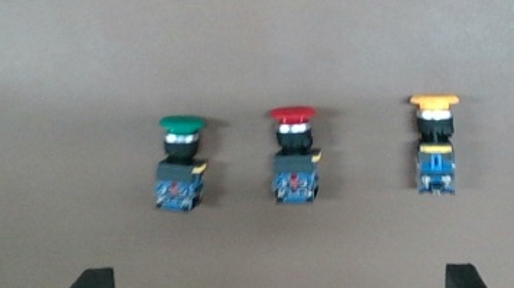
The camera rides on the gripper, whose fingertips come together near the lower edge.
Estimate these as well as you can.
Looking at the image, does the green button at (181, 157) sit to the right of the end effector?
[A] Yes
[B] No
[B]
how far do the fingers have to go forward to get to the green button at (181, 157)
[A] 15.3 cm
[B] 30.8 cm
[B]
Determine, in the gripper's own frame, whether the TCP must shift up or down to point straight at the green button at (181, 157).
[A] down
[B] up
[A]
